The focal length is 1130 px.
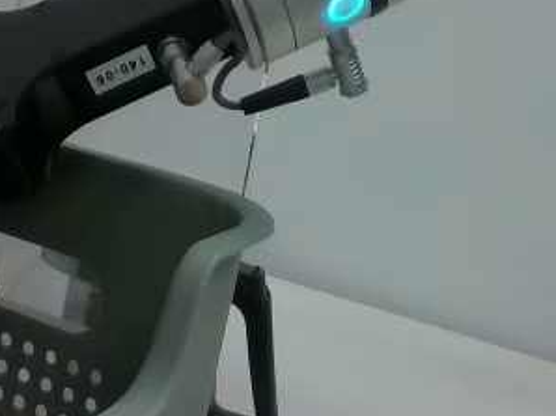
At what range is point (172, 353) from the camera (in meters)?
0.284

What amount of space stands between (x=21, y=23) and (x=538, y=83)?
575 millimetres

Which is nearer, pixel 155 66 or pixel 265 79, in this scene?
pixel 155 66

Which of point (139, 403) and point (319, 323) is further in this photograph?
point (319, 323)

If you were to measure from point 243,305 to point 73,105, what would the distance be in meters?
0.226

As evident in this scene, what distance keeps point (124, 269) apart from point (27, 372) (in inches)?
2.27

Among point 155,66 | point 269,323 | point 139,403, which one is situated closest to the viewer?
point 139,403

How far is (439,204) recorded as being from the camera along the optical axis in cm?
91.8

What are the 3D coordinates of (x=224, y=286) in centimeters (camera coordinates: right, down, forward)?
(-1.5, 2.1, 31.0)

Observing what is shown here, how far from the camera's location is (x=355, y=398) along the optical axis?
28.76 inches

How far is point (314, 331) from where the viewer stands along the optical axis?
84.6 cm

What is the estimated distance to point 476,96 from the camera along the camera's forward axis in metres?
0.894

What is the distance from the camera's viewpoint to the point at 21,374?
0.405m

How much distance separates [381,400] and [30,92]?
0.432 meters

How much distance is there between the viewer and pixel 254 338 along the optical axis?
1.920ft

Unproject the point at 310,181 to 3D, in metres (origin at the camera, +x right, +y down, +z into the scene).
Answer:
(0.028, -0.022, 0.958)

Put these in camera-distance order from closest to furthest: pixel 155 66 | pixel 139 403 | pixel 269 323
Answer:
pixel 139 403 → pixel 155 66 → pixel 269 323

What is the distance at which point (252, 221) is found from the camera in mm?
331

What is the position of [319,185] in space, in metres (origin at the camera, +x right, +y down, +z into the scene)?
(0.035, -0.019, 0.955)

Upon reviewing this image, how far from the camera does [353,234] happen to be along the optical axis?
3.119 feet

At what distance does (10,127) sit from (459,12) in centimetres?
59.4

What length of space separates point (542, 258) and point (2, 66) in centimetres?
60.9

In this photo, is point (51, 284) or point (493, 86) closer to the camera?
point (51, 284)
